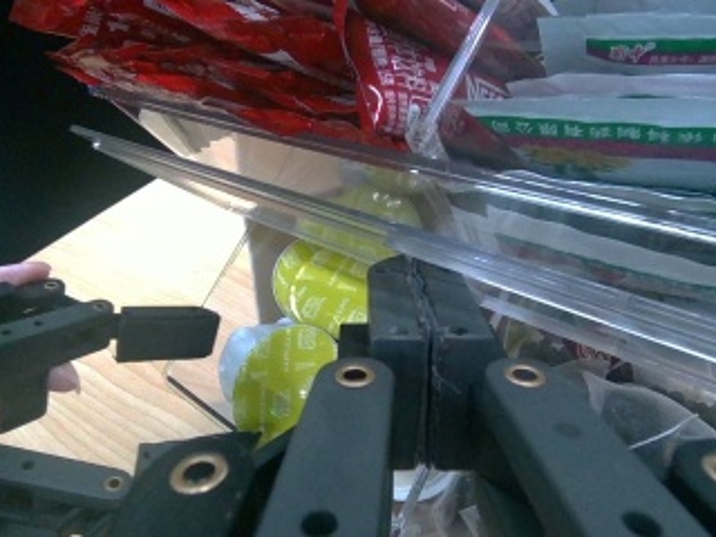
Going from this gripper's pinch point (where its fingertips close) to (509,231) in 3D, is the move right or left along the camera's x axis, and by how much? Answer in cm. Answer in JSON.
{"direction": "right", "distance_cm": 2.0}

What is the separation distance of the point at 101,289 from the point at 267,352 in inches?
10.97

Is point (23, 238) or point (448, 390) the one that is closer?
point (448, 390)

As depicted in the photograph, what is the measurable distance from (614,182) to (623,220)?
3.6 centimetres

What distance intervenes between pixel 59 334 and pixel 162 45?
0.110m

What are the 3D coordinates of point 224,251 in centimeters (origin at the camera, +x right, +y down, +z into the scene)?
(-11.6, -1.5, 42.8)

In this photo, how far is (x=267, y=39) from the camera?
0.337ft

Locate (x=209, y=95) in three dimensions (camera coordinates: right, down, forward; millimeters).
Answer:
(-36, -43, 120)

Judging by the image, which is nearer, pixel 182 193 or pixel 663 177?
pixel 663 177

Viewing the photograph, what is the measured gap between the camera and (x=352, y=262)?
0.218m

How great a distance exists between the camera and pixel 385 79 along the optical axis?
0.092 meters

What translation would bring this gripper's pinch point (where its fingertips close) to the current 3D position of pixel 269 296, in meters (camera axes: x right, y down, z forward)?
(-0.057, 0.008, 0.140)

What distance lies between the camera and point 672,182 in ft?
0.339

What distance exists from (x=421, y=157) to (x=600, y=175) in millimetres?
44

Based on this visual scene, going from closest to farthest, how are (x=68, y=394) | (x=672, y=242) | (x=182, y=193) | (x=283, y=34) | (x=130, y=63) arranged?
1. (x=672, y=242)
2. (x=283, y=34)
3. (x=130, y=63)
4. (x=68, y=394)
5. (x=182, y=193)

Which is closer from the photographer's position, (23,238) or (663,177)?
(663,177)

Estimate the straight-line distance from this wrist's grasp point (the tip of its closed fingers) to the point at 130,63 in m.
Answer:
0.094

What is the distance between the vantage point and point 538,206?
0.090 meters

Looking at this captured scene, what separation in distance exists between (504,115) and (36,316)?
7.01 inches

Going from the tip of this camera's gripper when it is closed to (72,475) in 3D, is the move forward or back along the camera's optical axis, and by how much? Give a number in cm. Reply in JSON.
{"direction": "forward", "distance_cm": 2.5}

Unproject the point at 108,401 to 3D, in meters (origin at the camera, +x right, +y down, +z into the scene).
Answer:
(-0.164, 0.088, 0.322)

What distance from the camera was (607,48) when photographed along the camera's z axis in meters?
0.105

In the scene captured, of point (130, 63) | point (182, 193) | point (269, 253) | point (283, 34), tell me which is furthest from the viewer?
point (182, 193)

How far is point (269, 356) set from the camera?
20.2cm

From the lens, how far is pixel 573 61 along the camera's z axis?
111 mm

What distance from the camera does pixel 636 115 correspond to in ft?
0.282
